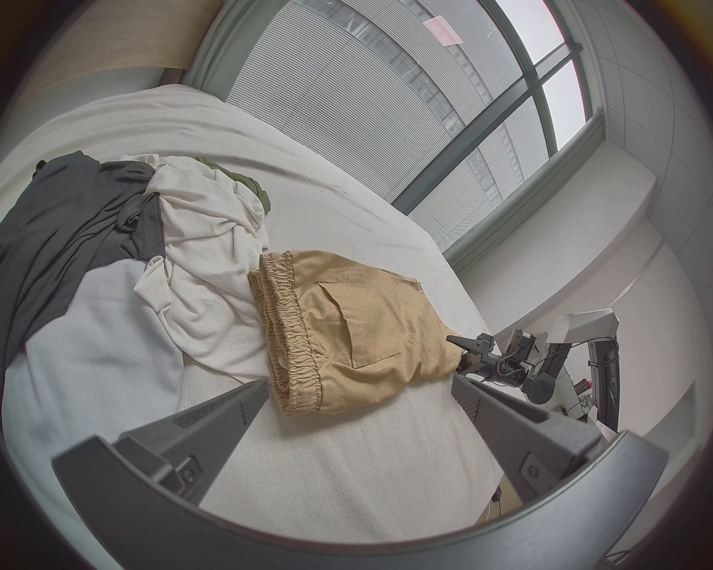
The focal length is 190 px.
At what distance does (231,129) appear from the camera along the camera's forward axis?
1.367 ft

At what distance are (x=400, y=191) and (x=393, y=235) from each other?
84.1cm

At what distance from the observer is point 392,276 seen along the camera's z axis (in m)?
0.458

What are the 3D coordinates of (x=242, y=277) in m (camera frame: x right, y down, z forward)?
(-0.116, -0.008, 0.177)

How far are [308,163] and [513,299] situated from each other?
1969 mm

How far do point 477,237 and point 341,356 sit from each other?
183.7 centimetres

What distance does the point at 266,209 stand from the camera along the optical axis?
0.297m

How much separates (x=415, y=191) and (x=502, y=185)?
2.935ft

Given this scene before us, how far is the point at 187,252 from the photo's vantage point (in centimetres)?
14.4

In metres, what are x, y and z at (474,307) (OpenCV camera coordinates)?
(0.687, 0.135, 1.014)

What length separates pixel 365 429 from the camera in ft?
0.633

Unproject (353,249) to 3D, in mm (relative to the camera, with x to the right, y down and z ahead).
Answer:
(-7, -80, 434)

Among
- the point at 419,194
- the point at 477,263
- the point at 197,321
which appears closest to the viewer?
the point at 197,321

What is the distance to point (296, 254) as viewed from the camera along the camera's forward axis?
7.99 inches

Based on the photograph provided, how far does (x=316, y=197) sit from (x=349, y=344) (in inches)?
16.46

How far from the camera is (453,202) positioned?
1405 millimetres

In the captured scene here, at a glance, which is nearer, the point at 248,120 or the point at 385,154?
the point at 248,120

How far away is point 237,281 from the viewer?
170 mm

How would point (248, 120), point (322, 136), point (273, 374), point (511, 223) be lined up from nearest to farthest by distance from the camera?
point (273, 374), point (248, 120), point (322, 136), point (511, 223)

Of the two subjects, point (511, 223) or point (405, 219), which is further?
point (511, 223)

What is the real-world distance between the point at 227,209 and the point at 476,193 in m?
1.797

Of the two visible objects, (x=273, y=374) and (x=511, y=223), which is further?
(x=511, y=223)

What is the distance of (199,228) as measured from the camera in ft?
0.507
